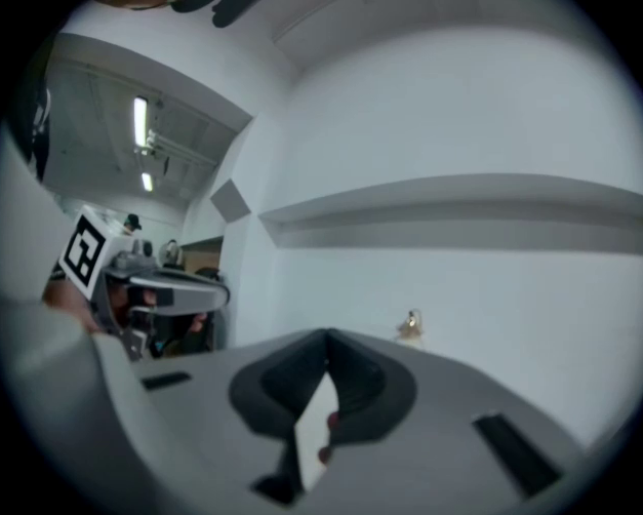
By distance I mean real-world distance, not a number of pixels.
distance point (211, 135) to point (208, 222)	52in
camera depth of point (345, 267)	23in
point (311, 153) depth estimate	22in
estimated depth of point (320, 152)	21in
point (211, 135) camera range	61in
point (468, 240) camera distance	14in
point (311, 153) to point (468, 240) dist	26in
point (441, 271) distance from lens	15in
